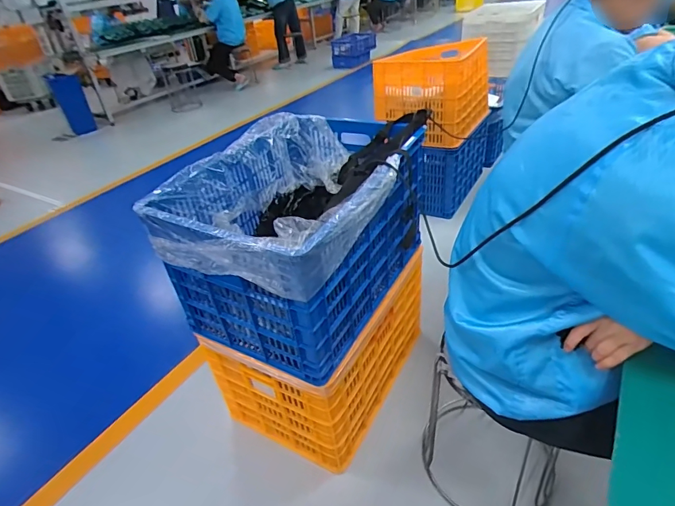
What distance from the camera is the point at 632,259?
1.473 ft

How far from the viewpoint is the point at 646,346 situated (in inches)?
22.33

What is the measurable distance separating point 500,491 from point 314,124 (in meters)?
1.152

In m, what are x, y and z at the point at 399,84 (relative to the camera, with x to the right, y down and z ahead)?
(0.277, -0.759, 1.871)

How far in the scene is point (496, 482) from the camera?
44.21 inches

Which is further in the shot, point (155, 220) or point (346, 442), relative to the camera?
point (346, 442)

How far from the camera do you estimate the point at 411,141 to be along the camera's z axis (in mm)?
1089

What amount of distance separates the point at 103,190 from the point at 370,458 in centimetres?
219.7

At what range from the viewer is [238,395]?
1297 millimetres

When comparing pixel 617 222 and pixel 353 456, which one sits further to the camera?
pixel 353 456

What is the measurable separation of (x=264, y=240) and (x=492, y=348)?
42.7cm

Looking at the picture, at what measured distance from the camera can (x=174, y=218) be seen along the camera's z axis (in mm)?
864

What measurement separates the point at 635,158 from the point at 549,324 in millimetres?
267

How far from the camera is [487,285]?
2.122 feet

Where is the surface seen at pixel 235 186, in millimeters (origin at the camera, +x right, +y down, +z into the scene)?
(-277, -179, 1128)

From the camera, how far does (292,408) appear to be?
1.113 meters

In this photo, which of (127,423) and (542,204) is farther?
(127,423)

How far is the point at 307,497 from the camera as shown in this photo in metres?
1.092

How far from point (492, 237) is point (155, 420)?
1217mm

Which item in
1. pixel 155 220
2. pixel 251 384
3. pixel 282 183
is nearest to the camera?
pixel 155 220

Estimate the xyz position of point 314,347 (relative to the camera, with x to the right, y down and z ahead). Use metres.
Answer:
(-0.050, 0.204, 0.899)

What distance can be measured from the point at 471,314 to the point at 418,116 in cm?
67.5

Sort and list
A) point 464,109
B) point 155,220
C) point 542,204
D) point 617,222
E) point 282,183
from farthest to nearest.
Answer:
point 464,109 > point 282,183 > point 155,220 > point 542,204 > point 617,222
